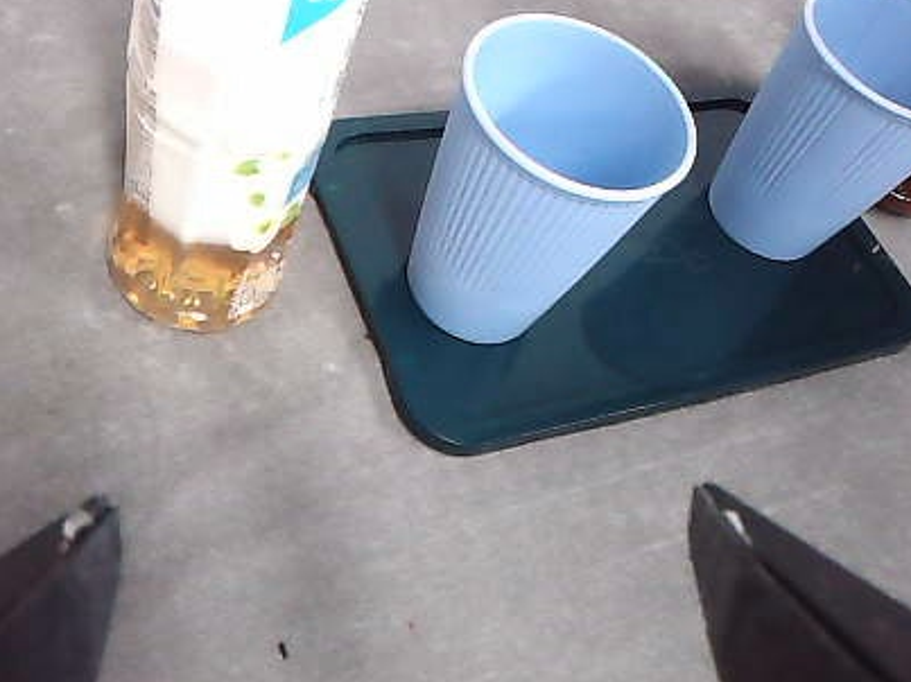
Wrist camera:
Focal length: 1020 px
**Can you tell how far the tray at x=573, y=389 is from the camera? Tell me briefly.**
I'd say 401 millimetres.

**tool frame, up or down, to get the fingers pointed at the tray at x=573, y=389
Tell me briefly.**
Move the gripper down.

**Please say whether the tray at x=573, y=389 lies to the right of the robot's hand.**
Yep.

